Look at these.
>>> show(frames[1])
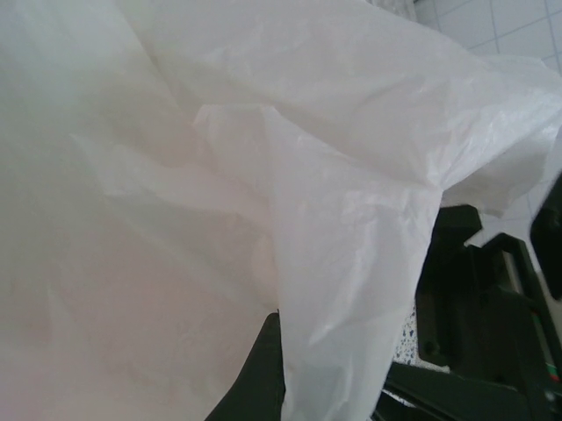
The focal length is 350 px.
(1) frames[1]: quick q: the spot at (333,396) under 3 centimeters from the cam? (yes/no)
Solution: no
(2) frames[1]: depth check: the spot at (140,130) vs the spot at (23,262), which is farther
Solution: the spot at (140,130)
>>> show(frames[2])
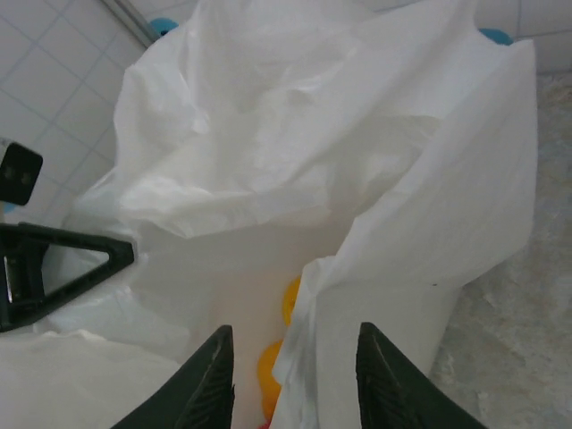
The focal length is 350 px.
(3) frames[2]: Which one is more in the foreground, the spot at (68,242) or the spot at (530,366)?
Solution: the spot at (68,242)
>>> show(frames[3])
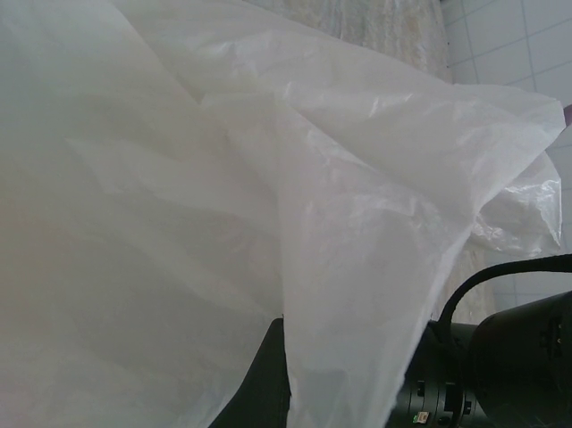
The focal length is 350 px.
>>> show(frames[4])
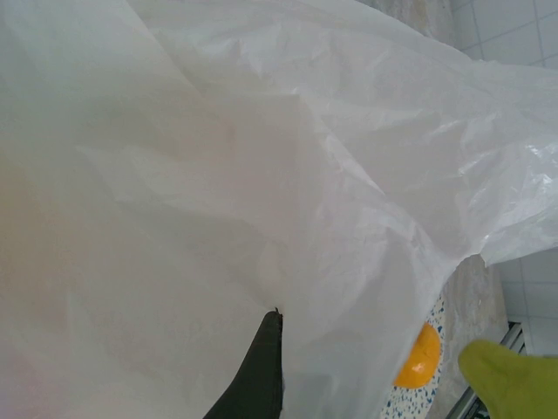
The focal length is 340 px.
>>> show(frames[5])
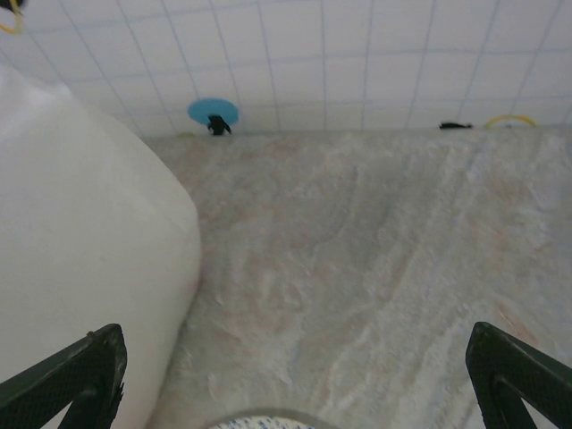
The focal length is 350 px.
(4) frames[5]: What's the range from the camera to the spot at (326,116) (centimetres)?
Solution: about 56.0 centimeters
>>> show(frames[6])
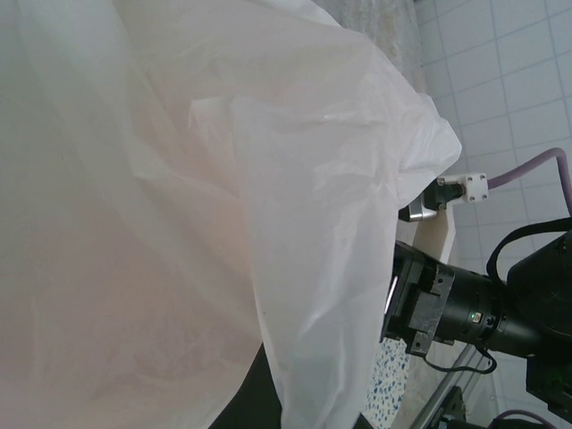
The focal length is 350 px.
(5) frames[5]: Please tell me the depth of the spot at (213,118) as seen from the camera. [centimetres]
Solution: about 59.3 centimeters
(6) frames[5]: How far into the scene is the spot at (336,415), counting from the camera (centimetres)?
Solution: about 33.0 centimeters
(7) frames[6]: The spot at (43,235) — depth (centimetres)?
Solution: about 18.9 centimeters
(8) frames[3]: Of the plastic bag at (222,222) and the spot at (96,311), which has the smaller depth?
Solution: the spot at (96,311)
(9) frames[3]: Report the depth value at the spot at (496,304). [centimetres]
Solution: about 71.5 centimeters
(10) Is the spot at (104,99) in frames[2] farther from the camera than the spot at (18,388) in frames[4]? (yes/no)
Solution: yes
